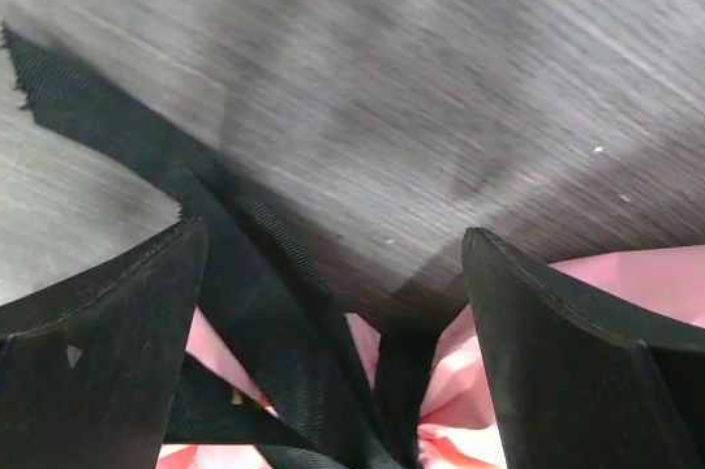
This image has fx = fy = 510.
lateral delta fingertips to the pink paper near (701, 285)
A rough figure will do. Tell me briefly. From here, 4 inches right.
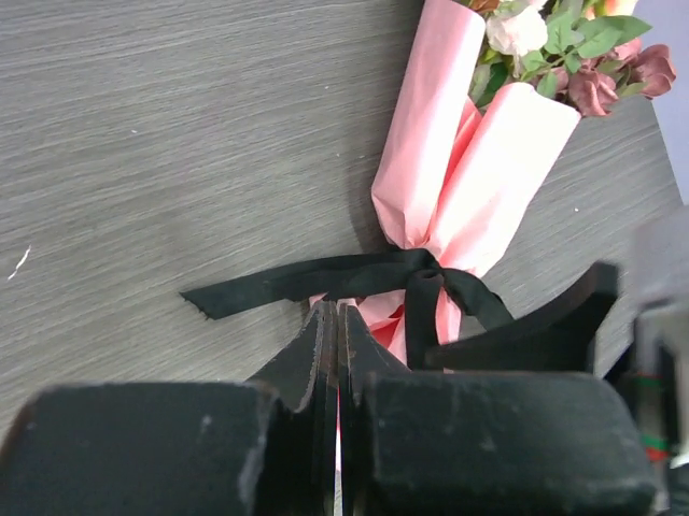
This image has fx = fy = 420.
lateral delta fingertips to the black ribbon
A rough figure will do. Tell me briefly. From here, 2 inches right.
